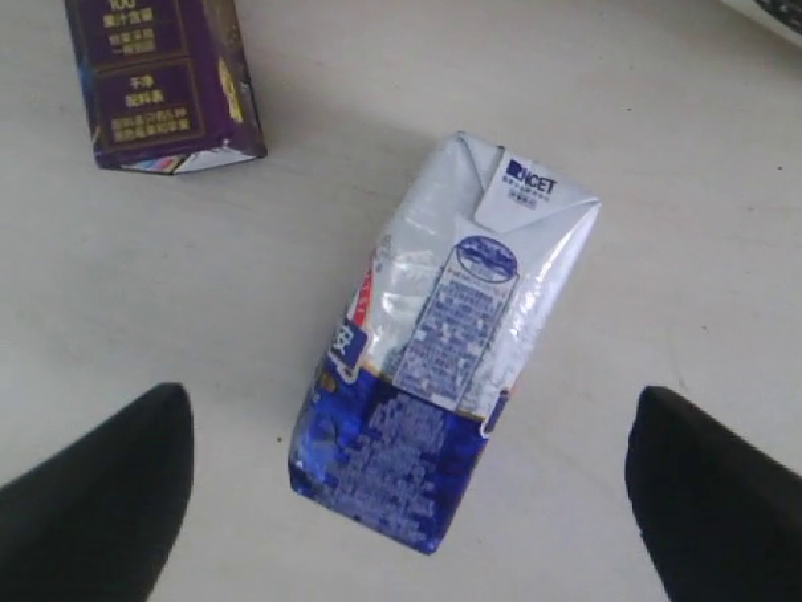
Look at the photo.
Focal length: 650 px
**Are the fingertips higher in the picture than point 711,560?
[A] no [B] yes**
B

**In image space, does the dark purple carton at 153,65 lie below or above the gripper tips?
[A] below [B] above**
B

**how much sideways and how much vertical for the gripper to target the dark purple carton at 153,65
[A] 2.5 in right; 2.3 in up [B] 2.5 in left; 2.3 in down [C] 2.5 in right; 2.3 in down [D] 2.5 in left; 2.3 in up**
D

